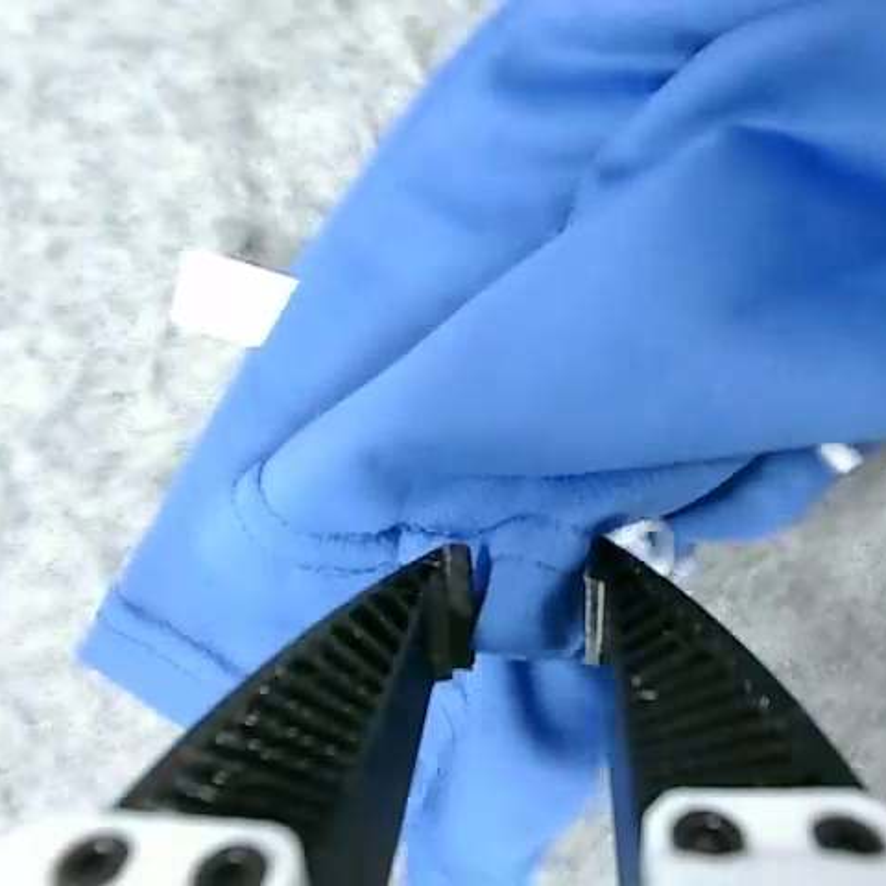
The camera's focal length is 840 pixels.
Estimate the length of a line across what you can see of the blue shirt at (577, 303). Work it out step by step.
Real size ≈ 9.8 cm
Opposite edges: (411, 101), (767, 533)
Size in pixels = √((767 − 411)² + (533 − 101)²) = 560 px
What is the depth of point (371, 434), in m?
0.140
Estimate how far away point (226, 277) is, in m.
0.157
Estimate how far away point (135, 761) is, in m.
0.178
